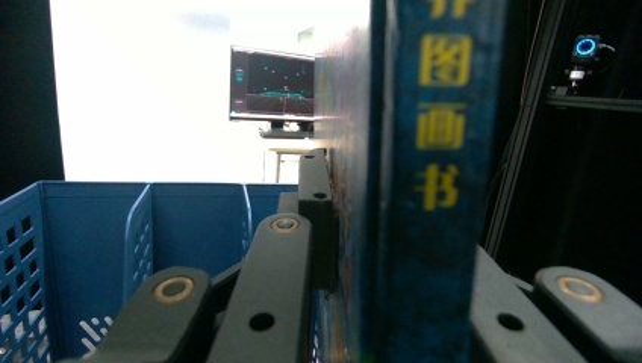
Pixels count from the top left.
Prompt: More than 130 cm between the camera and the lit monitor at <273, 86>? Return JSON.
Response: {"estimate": true}

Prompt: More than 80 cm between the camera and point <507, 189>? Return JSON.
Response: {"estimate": true}

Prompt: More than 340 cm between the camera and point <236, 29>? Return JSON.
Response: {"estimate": false}

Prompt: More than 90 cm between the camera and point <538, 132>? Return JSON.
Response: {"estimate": true}

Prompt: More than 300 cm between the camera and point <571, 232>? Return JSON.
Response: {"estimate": false}

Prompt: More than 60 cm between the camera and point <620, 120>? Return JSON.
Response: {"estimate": true}

